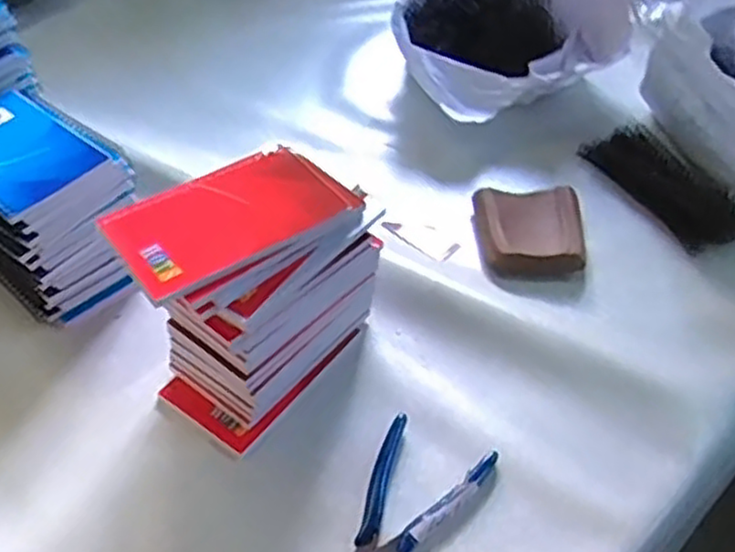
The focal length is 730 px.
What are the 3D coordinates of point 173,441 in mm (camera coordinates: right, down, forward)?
(-130, 111, 485)

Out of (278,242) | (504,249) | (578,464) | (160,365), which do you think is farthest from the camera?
(504,249)

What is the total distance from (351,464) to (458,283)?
17.6 cm

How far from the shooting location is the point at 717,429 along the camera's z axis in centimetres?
49.4

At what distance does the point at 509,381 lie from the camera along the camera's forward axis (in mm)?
514

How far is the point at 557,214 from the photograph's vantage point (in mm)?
623

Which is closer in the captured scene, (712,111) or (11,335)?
(11,335)

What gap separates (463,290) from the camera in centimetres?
57.2

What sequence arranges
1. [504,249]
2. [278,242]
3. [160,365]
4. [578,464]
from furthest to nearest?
[504,249] > [160,365] > [578,464] > [278,242]

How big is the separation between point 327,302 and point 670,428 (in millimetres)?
249

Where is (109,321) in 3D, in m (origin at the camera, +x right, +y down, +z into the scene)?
(-0.198, 0.035, 0.556)

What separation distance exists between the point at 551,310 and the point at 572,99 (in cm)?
30.7

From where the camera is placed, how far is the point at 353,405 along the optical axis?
0.51 m

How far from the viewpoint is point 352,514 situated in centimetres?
44.9

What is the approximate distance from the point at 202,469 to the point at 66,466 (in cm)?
9.0

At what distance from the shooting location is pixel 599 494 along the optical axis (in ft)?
1.51

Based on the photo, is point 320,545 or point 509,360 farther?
point 509,360

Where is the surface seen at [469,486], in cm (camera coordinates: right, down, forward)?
(6.4, 13.2, 45.5)

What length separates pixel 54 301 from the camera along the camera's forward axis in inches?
21.23

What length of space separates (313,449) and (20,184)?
263 millimetres

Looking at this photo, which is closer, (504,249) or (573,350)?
(573,350)

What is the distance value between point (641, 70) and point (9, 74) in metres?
0.59

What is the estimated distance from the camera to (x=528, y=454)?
1.571 ft
